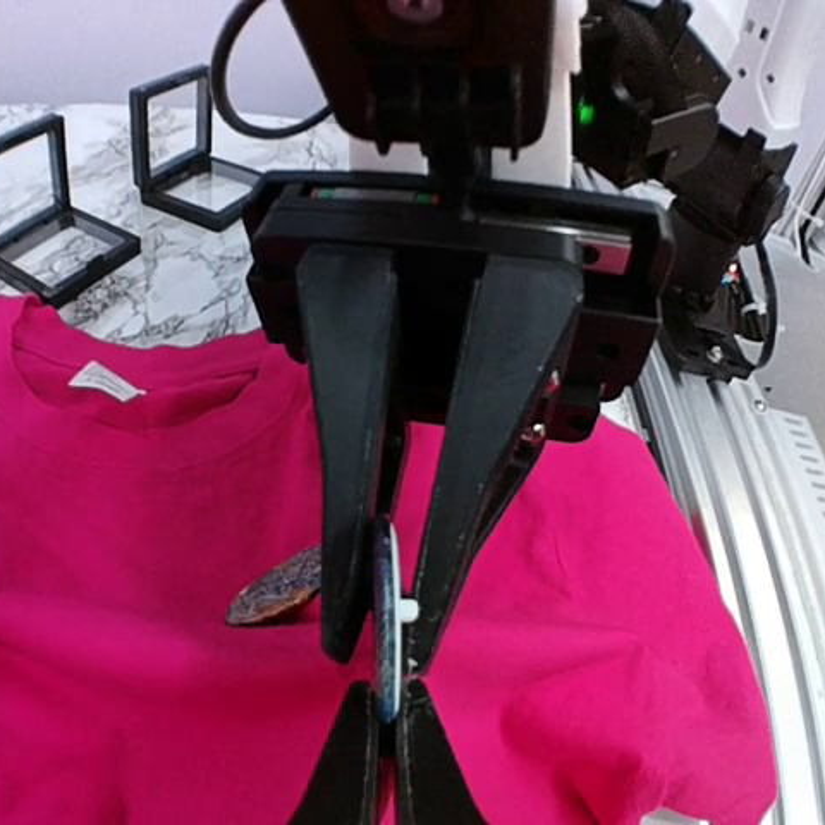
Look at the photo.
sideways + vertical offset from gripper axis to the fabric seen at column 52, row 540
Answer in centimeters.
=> Move 12.2 cm left and 3.7 cm down.
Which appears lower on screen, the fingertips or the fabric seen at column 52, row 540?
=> The fingertips are lower in the photo.
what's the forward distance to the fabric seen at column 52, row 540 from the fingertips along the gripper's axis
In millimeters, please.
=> 87 mm more.
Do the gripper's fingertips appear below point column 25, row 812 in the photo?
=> No.
